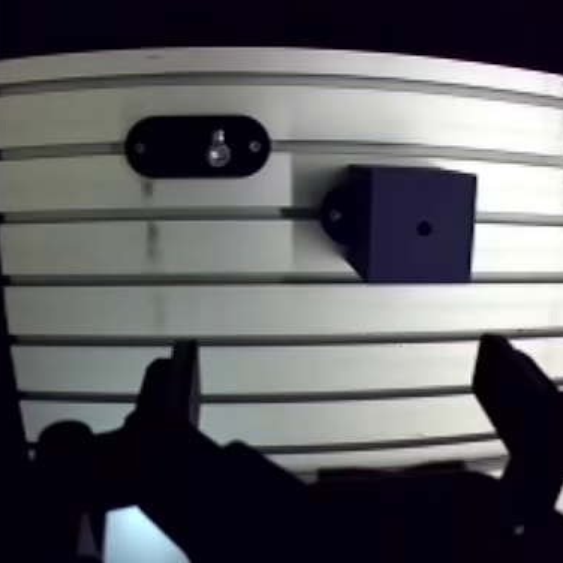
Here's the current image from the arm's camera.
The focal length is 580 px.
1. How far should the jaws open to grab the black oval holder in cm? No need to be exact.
4 centimetres
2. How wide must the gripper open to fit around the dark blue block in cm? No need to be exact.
7 centimetres
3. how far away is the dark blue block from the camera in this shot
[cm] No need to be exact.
36 centimetres
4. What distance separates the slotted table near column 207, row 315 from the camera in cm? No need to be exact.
45 centimetres
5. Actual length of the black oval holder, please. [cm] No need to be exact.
11 centimetres
